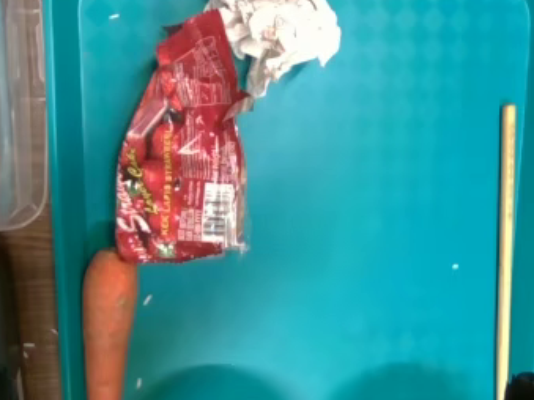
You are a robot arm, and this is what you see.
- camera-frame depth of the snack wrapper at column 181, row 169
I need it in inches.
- 11.0 in.
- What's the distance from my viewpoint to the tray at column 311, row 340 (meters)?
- 0.327 m.
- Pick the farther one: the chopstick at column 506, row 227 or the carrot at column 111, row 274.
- The chopstick.
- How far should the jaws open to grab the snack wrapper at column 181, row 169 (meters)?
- 0.061 m.
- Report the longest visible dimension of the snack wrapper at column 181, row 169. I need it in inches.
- 4.9 in.
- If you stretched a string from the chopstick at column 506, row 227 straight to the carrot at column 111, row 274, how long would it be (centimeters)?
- 24.9 cm.
